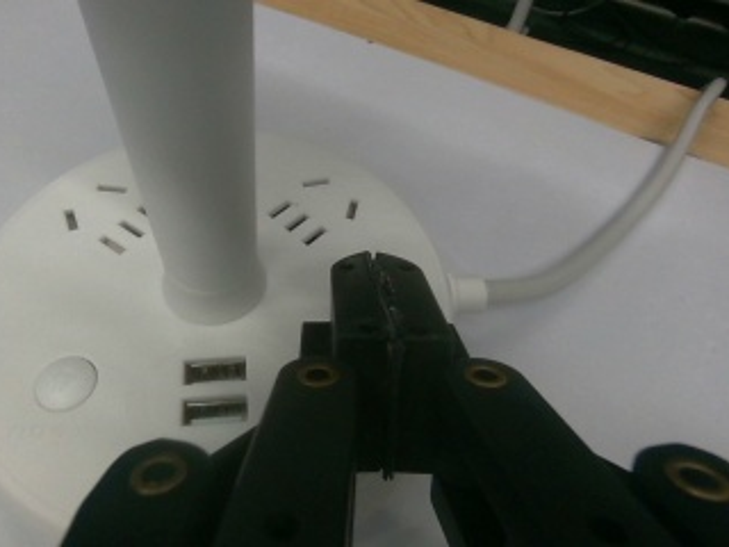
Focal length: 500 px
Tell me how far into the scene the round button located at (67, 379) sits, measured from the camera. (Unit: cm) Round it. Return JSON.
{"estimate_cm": 10}
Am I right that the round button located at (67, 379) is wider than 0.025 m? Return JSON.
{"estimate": false}
